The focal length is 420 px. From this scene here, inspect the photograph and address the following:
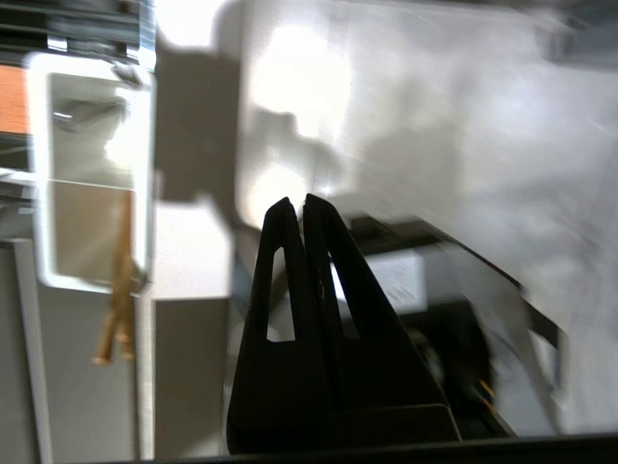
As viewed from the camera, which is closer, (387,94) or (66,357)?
(66,357)

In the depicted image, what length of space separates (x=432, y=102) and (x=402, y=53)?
0.362ft

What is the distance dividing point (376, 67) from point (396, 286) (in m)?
0.437

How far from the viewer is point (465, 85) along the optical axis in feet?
2.767

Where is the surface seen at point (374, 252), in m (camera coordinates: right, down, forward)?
(0.105, 0.035, 0.698)

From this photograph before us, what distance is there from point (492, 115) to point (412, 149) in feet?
0.539

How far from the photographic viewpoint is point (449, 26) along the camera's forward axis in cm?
81.6

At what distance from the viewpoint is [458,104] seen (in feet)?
2.796

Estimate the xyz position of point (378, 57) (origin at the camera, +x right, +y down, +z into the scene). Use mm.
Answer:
(131, -338, 829)

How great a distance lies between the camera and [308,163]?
88.2cm

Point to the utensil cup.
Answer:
(41,167)

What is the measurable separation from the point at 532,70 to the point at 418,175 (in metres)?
0.283

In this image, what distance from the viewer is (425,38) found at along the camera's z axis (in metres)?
0.821

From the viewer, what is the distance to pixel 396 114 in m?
0.856

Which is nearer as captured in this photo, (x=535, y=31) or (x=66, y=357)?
(x=66, y=357)

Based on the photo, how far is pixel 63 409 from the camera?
0.544 metres

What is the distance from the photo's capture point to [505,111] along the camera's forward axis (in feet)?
2.813
